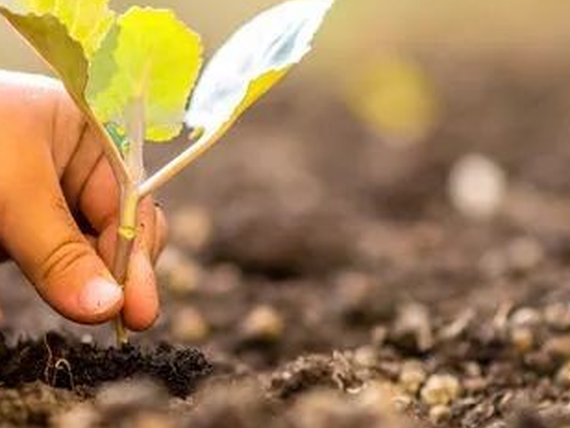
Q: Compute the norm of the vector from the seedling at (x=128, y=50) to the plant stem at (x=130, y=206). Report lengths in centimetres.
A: 4.2 cm.
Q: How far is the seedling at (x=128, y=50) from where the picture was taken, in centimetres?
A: 61.1 cm.
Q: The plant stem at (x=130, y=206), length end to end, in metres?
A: 0.066 m.
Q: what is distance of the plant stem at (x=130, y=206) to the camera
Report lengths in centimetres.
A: 62.8 cm.
